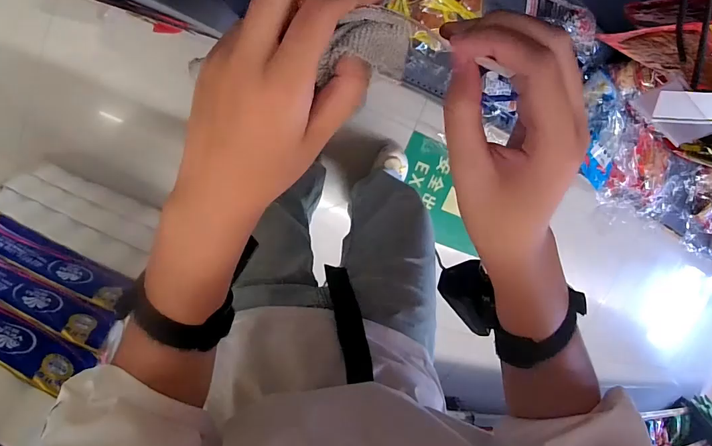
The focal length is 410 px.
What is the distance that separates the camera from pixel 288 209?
835mm

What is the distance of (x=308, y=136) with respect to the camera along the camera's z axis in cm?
17.9

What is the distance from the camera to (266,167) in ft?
0.582

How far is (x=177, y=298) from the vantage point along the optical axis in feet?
0.678

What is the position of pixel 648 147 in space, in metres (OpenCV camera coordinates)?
(0.959, -0.197, 1.077)

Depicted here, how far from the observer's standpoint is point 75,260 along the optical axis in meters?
0.770

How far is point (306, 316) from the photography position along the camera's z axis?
452 millimetres

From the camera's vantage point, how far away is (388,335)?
502 millimetres

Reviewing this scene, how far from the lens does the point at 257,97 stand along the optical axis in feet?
0.501

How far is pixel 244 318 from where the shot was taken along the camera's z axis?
44.4 cm
